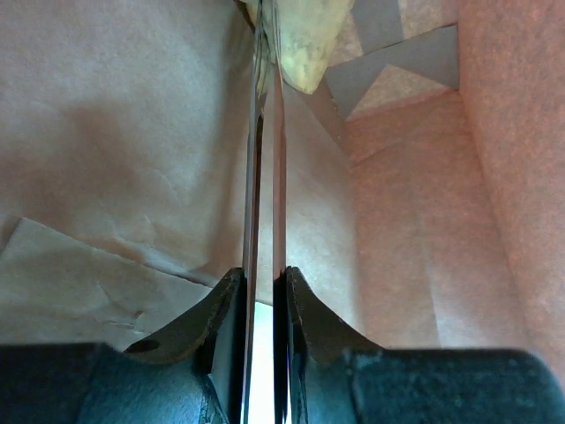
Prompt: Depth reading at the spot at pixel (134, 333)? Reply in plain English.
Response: It's 133 millimeters away.

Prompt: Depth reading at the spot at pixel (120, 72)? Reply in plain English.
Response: It's 132 millimeters away.

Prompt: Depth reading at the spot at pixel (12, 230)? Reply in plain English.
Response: It's 100 millimeters away.

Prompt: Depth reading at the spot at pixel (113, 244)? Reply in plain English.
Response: It's 127 millimeters away.

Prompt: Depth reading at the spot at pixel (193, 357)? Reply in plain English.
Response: It's 63 millimeters away.

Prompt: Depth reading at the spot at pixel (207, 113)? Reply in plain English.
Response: It's 171 millimeters away.

